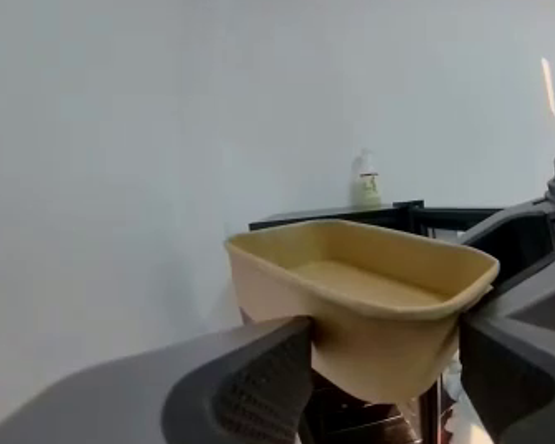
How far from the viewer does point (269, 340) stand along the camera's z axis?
73mm

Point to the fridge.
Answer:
(378, 439)

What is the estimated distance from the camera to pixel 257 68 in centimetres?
85.6

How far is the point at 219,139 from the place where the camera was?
2.974ft

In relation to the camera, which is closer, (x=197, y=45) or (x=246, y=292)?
(x=246, y=292)

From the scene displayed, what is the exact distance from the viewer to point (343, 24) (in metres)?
0.780

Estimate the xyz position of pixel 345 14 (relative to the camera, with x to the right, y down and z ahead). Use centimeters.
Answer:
(19.5, -81.3, 77.4)

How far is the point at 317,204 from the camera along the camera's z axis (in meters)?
0.877

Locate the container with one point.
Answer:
[365, 290]

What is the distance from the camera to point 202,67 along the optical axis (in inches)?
34.75

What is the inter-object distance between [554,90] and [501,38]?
389 millimetres

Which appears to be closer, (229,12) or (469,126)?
(469,126)

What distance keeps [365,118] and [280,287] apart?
0.860 metres

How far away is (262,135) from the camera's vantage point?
2.887ft

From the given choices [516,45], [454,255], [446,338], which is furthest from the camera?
[516,45]

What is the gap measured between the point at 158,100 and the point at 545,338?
1.023m

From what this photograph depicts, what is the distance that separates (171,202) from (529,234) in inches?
37.43

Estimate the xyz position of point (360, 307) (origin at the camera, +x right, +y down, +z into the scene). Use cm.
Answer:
(2.4, 2.7, 7.2)

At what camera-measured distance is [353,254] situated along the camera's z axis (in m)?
0.164
